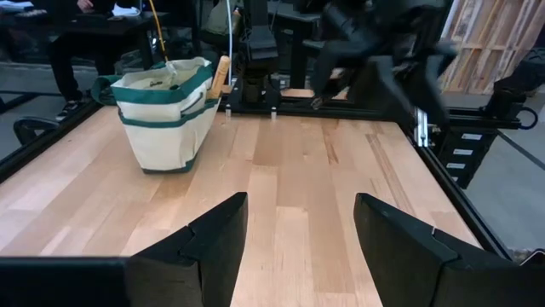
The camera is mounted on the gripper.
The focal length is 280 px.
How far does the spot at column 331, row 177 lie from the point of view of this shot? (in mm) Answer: about 484mm
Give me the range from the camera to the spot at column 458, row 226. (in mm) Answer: about 403mm
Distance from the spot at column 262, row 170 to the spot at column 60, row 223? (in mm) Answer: about 302mm
